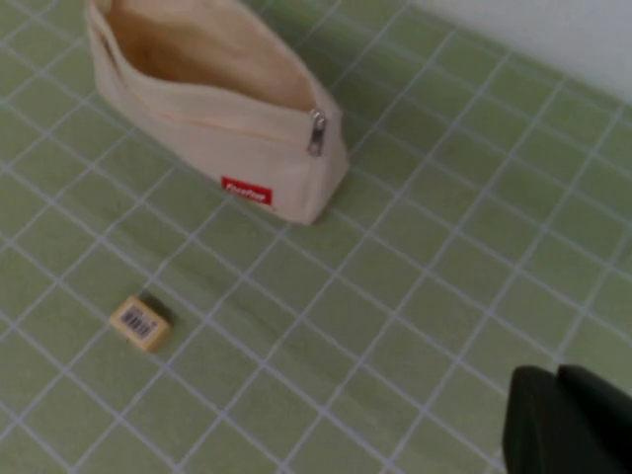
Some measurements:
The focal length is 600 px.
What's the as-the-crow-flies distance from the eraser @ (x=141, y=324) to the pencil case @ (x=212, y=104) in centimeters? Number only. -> 15.0
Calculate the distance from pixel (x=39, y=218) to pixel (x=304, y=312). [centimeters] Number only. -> 20.1
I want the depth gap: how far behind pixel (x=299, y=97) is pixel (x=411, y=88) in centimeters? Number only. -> 10.3
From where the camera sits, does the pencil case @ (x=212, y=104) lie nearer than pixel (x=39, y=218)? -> yes
